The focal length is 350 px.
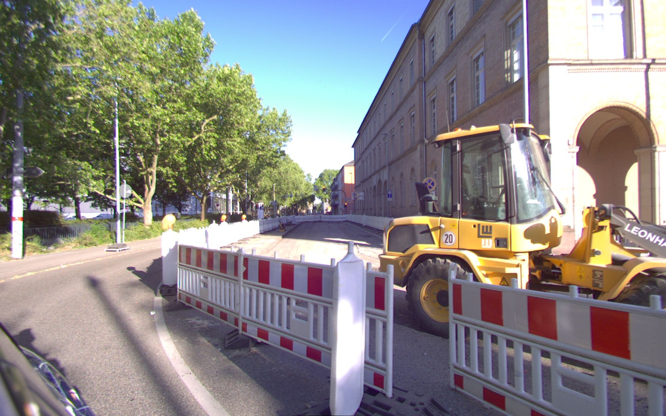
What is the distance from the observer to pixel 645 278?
11.0 ft

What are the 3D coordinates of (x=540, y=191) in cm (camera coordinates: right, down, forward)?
(260, -18, 423)

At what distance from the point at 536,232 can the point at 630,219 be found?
0.88 meters

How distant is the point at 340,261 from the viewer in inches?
485

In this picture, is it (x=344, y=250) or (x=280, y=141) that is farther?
(x=280, y=141)

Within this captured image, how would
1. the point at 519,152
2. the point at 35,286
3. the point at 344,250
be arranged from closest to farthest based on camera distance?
the point at 519,152
the point at 35,286
the point at 344,250

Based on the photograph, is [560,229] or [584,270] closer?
[584,270]

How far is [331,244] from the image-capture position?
1900 cm

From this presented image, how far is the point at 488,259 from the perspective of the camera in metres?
4.28

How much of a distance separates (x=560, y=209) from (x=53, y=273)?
12369 mm

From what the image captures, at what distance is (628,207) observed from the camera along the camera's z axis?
12.1ft

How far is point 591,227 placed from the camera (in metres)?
4.45

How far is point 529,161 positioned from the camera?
4217 mm

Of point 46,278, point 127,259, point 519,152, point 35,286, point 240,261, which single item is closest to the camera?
point 519,152

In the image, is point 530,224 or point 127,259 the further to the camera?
point 127,259

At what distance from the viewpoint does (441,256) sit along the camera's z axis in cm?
491

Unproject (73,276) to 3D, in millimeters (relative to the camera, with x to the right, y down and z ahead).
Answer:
(-6781, 1810, 9240)

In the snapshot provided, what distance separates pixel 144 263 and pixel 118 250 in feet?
12.1

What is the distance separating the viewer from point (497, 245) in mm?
4270

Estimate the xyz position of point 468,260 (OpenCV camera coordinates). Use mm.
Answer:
(1891, 694, 4643)

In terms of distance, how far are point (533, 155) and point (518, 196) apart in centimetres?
52

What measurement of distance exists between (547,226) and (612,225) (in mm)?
603

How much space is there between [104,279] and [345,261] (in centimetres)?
732
